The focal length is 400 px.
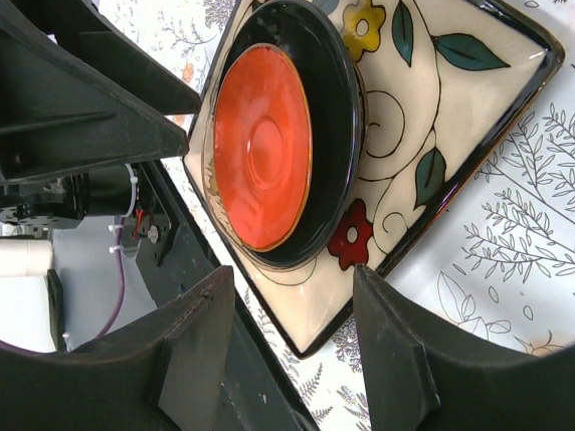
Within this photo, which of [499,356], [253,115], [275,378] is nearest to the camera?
[499,356]

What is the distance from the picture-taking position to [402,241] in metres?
0.189

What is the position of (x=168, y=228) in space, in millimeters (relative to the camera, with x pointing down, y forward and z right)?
(14, 409, -122)

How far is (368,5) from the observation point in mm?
207

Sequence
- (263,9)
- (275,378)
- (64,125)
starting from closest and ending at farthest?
(64,125) < (263,9) < (275,378)

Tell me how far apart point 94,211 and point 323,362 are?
0.308 metres

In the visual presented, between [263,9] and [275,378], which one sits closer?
[263,9]

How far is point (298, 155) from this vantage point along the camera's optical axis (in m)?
0.204

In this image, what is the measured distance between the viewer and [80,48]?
0.235 m

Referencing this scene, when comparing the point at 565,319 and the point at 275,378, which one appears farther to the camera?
the point at 275,378

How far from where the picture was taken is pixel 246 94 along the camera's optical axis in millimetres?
247

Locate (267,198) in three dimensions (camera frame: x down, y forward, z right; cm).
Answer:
(-1.0, 23.7, -1.2)

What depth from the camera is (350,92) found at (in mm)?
173

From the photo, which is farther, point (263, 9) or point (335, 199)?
point (263, 9)

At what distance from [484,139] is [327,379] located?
0.176m

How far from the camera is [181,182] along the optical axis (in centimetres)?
39.5

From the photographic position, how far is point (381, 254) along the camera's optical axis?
198mm

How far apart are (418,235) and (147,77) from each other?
0.616 feet

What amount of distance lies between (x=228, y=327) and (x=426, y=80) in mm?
143

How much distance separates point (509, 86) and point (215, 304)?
13.8 cm

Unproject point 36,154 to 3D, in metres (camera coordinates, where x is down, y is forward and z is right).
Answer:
(-0.028, 0.184, -0.116)

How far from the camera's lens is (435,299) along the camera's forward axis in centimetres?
19.7

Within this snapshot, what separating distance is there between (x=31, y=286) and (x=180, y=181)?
0.630 m
